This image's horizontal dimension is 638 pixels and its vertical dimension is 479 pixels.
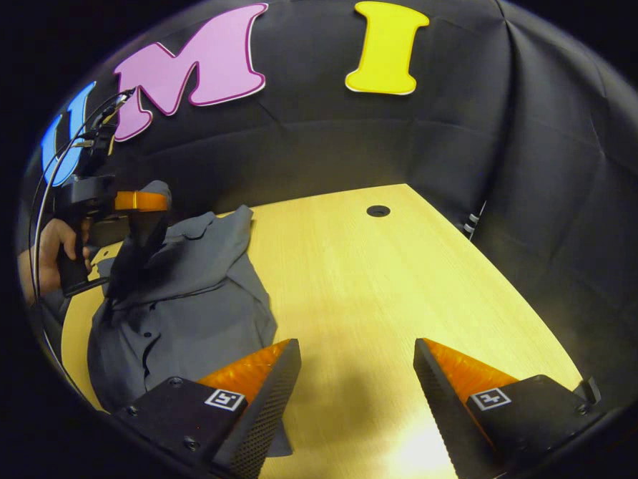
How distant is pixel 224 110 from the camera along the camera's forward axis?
360mm

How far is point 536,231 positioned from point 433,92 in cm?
47.9

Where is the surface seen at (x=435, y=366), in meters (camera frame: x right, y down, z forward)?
(0.058, 0.076, 0.091)

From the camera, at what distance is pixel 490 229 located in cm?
53.2

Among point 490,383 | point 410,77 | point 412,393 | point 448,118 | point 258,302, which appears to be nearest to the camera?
point 490,383

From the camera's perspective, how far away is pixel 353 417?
16.7cm

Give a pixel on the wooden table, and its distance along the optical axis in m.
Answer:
(370, 298), 0.302 m

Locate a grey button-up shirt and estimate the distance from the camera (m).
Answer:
[192, 311], 0.310 m

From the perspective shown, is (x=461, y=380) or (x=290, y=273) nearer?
(x=461, y=380)

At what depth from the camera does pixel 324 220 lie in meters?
0.491

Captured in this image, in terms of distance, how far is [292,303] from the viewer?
31.6cm

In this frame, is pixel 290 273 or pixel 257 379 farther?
pixel 290 273

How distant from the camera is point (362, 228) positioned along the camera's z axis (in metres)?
0.446

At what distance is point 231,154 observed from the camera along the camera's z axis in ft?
1.472

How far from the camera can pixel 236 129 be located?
1.323ft

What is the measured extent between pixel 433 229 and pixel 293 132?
1.203ft

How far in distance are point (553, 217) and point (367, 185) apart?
0.519 m

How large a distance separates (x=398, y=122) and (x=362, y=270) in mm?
389

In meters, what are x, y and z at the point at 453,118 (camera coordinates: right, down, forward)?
(0.315, -0.349, 0.425)
